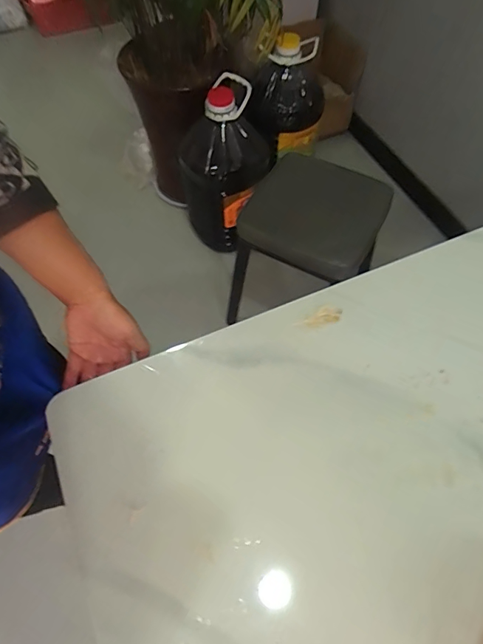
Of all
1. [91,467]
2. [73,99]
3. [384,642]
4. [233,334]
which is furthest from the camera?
[73,99]

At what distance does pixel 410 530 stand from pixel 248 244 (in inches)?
29.25

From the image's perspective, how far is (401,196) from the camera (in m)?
1.572

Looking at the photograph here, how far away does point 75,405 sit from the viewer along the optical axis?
430 millimetres

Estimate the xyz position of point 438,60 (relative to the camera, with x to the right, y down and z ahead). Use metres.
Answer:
(0.559, -0.742, 1.179)

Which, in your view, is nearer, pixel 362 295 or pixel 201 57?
pixel 362 295

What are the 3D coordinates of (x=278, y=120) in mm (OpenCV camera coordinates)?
(117, -646, 1328)

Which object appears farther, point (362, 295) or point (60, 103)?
point (60, 103)

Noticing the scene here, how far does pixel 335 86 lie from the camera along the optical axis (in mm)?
1571

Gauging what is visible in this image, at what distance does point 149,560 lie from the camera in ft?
1.201

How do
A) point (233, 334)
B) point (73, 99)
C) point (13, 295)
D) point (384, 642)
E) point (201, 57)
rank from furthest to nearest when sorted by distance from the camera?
point (73, 99), point (201, 57), point (13, 295), point (233, 334), point (384, 642)

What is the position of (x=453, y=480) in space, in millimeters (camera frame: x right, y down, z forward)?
(201, 151, 395)

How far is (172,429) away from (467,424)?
11.93 inches

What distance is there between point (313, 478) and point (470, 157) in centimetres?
138.2

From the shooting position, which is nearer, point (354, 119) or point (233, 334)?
point (233, 334)

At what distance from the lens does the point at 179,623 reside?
34.0 cm

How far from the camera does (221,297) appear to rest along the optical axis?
5.494 ft

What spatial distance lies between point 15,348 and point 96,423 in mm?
328

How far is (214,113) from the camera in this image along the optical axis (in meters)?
1.108

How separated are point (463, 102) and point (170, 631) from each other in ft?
4.809

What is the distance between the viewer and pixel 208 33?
1104mm

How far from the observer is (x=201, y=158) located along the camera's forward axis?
121.8 centimetres

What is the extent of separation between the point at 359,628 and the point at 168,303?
149.9cm
